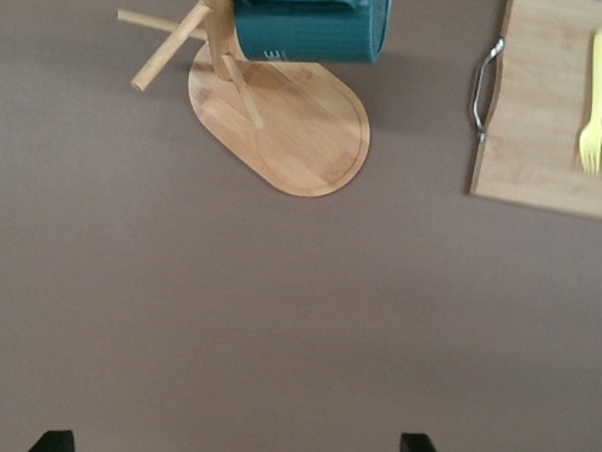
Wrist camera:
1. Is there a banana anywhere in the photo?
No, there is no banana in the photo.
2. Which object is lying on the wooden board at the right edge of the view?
A yellow fork is lying on the wooden board.
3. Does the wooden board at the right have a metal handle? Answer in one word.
Yes
4. Checking: how far is the cup located at (318, 3) from my camera right now? Answer in millimetres. Roughly is fine.
372 mm
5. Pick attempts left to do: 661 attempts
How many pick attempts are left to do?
There are 661 attempts left to do.
